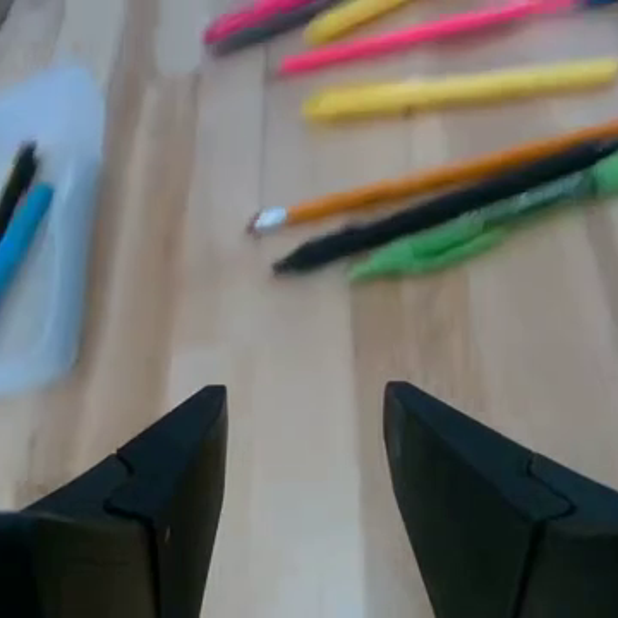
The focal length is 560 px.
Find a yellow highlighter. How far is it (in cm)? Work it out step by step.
Location: (496, 86)
Edge pixels: (304, 108), (617, 72)
Apparent span = √((617 - 304)² + (108 - 72)²) = 315 px
True span ≈ 13.8 cm
Depth = focal length × true span / apparent span = 560 × 13.8 / 315 = 24.5 cm
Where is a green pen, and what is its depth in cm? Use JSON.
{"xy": [435, 249], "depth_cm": 22.0}
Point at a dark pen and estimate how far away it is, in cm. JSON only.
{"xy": [354, 239], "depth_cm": 23.8}
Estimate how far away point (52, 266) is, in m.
0.284
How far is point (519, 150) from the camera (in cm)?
22.5
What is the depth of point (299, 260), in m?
0.245
